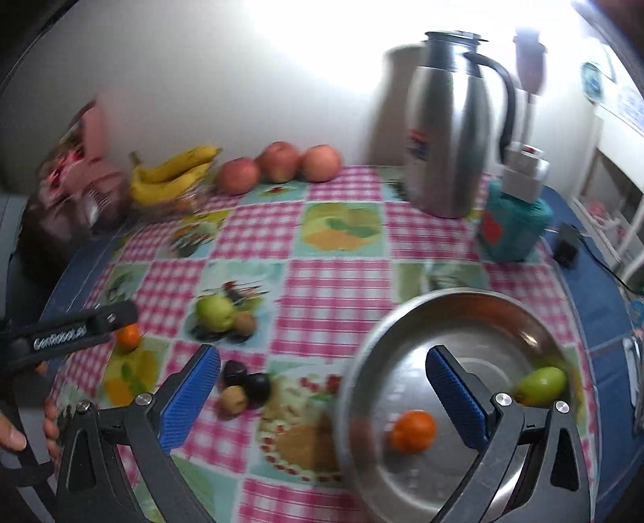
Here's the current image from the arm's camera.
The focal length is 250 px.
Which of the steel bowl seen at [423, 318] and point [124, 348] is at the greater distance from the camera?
point [124, 348]

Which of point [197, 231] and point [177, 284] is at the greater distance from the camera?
point [197, 231]

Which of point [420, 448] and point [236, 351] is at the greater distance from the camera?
point [236, 351]

